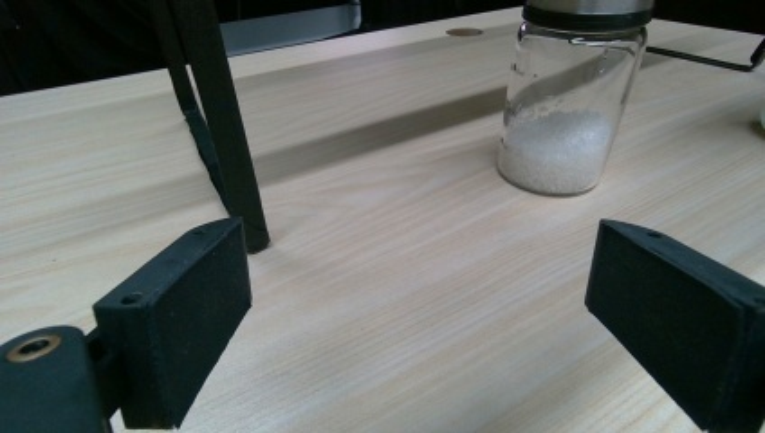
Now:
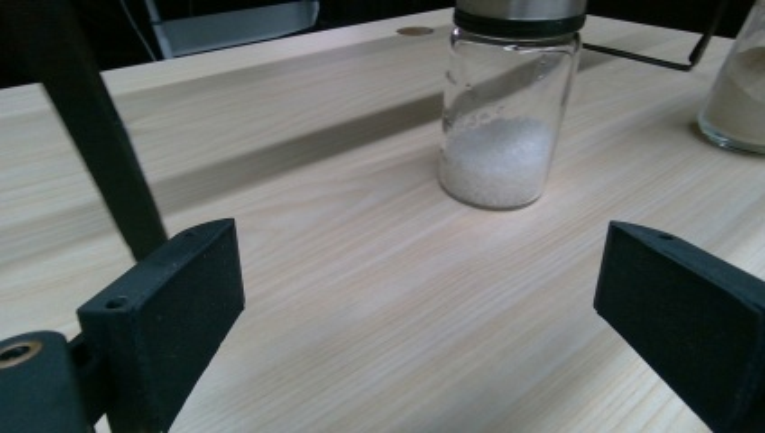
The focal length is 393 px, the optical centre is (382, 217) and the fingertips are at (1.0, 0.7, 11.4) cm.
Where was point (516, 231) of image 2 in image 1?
[574, 216]
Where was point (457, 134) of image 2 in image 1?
[517, 125]
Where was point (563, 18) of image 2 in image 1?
[632, 13]
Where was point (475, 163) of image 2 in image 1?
[535, 151]
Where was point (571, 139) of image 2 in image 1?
[627, 134]
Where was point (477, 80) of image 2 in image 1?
[542, 73]
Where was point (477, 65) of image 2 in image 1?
[542, 59]
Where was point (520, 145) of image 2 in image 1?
[580, 134]
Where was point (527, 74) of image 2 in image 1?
[589, 70]
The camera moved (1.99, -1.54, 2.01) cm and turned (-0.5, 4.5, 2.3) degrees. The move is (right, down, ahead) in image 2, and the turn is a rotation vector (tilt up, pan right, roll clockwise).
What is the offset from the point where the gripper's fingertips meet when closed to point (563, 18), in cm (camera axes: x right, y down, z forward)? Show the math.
Same point in image 1: (632, 13)
Lens distortion: small
With the camera's turn undone = (632, 13) rotated by (0.5, -4.5, -2.3) degrees = (584, 9)
Shift in x = 584 − 563 = 21 px
Pixels from centre = 584 − 382 = 202 px
Depth = (focal length × move right − pixels from centre × move ahead) ÷ shift = (393 × 1.99 − 202 × 2.01) ÷ 21 = (782.07 − 406.02) ÷ 21 = 376.05 ÷ 21 = 17.9 cm
Right of the camera = (x − centre x) × depth ÷ focal length = (563 − 382) × 17.9 ÷ 393 = 8.2 cm
Down from the camera = (y − centre y) × depth ÷ focal length = (18 − 217) × 17.9 ÷ 393 = -9.1 cm
Offset = (right, down, depth) − fingertips = (8.2, -9.1, 17.9) − (1.0, 0.7, 11.4) = (7.2, -9.8, 6.5) cm
If I closed now, would that point be between the fingertips? no
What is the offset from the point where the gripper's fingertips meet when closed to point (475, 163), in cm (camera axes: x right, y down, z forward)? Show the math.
Same point in image 1: (535, 151)
Lens distortion: small
With the camera's turn undone = (535, 151) rotated by (0.5, -4.5, -2.3) degrees = (498, 144)
Shift in x = 498 − 475 = 23 px
Pixels from centre = 498 − 382 = 116 px
Depth = (focal length × move right − pixels from centre × move ahead) ÷ shift = (393 × 1.99 − 116 × 2.01) ÷ 23 = (782.07 − 233.16) ÷ 23 = 548.91 ÷ 23 = 23.9 cm
Right of the camera = (x − centre x) × depth ÷ focal length = (475 − 382) × 23.9 ÷ 393 = 5.7 cm
Down from the camera = (y − centre y) × depth ÷ focal length = (163 − 217) × 23.9 ÷ 393 = -3.3 cm
Offset = (right, down, depth) − fingertips = (5.7, -3.3, 23.9) − (1.0, 0.7, 11.4) = (4.7, -4.0, 12.5) cm
If I closed now, would that point be between the fingertips? no
